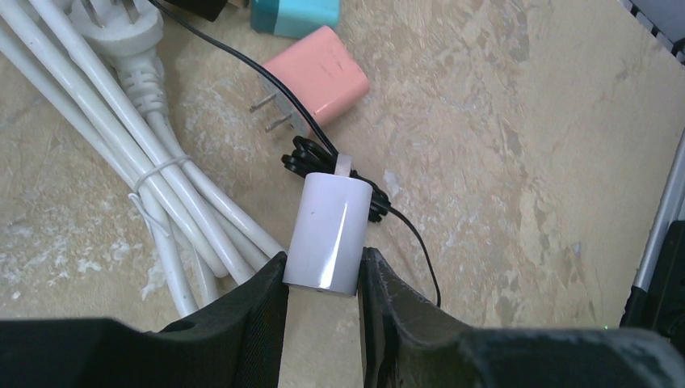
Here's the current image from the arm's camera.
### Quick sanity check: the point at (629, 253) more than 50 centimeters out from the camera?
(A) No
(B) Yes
A

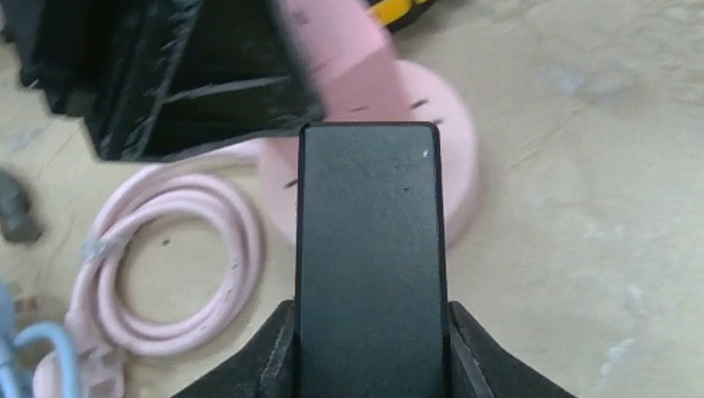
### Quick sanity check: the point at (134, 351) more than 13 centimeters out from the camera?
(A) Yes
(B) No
A

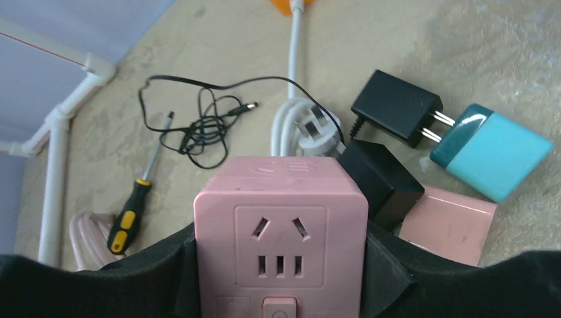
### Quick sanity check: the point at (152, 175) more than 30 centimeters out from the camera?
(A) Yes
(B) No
A

